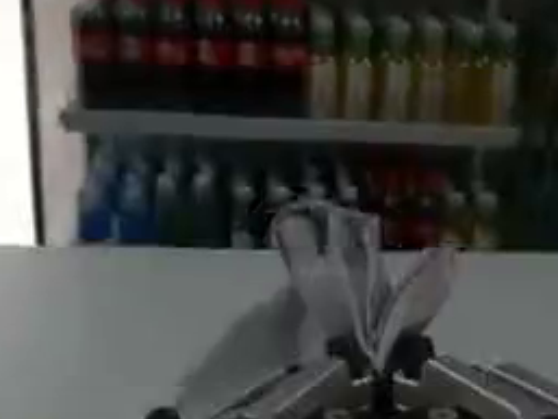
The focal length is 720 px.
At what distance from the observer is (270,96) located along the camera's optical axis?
1.396 metres

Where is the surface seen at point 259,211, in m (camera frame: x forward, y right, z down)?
(1.443, -0.036, 0.003)

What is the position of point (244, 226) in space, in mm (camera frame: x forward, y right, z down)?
(1436, -66, 33)

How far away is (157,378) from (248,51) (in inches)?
37.37

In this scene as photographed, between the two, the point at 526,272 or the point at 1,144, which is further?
the point at 1,144

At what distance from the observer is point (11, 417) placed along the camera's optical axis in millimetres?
436

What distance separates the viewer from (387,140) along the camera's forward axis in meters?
1.367

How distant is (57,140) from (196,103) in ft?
0.964

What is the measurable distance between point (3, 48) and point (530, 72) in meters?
1.388

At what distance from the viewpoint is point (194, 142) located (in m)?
1.586

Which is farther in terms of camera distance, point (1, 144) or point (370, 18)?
point (1, 144)

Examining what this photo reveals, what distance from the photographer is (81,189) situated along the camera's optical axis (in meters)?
1.443

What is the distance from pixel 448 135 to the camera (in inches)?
54.22

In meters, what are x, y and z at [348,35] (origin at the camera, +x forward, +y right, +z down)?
(1.352, 0.134, -0.333)

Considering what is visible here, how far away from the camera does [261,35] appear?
4.385ft

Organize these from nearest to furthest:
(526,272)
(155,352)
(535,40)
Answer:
1. (155,352)
2. (526,272)
3. (535,40)

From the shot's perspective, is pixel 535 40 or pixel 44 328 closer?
pixel 44 328

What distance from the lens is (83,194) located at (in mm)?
1431

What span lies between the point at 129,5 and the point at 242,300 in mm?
904

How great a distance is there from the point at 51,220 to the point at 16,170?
821mm

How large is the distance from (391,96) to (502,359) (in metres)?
0.927

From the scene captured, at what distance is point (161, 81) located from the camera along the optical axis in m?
1.358

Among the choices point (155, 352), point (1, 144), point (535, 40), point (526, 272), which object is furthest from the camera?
point (1, 144)
